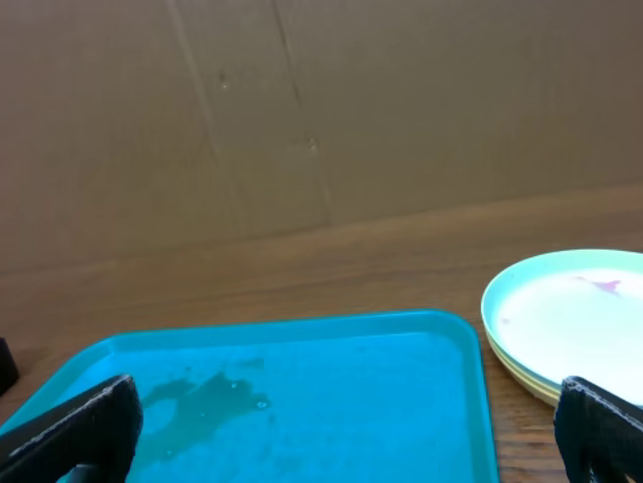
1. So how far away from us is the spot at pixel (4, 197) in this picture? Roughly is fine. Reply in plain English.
From where the picture was taken, the spot at pixel (4, 197) is about 30 in away.
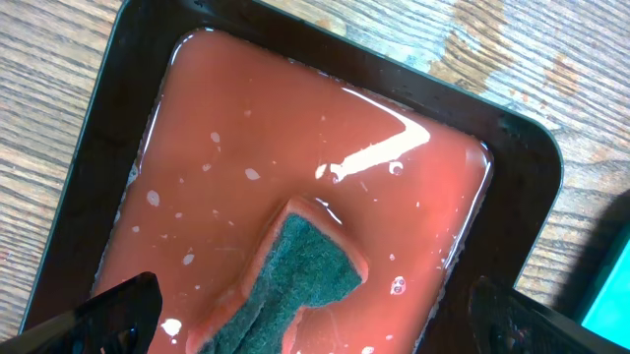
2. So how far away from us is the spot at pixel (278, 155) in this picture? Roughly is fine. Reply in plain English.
From where the picture was taken, the spot at pixel (278, 155) is about 6 in away.
